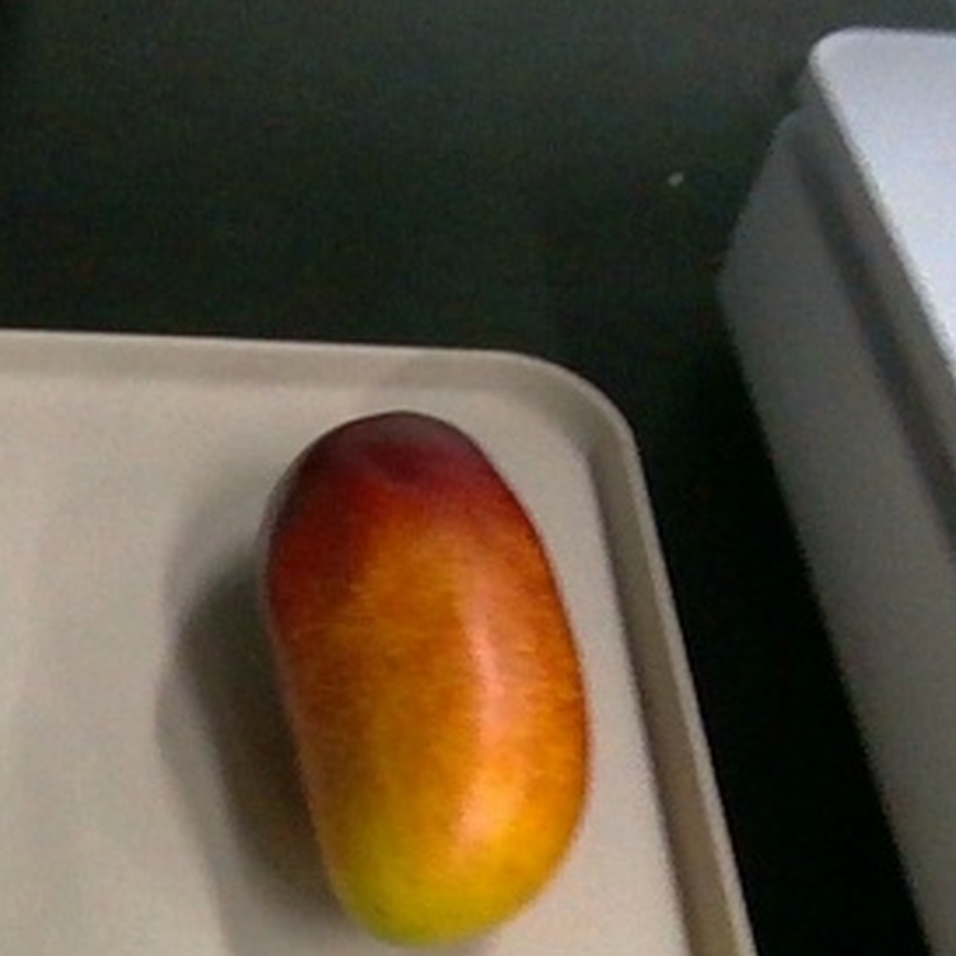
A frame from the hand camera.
Depth reading at the mango near 414,611? In centimetres, please. -> 26.2 centimeters
how wide the mango near 414,611 is? In centimetres, please. -> 5.6 centimeters
